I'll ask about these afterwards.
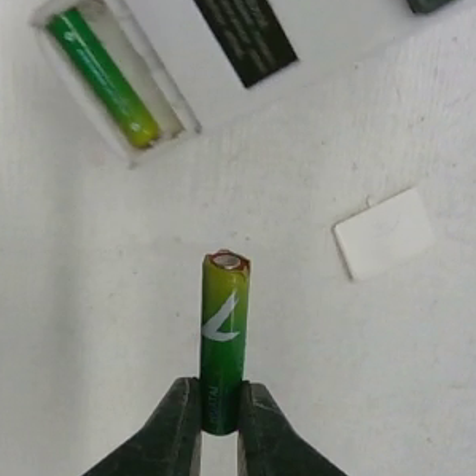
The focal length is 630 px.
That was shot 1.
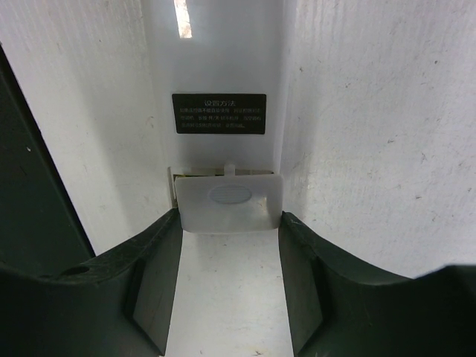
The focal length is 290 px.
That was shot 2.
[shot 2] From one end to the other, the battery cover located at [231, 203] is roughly 1.9 in.
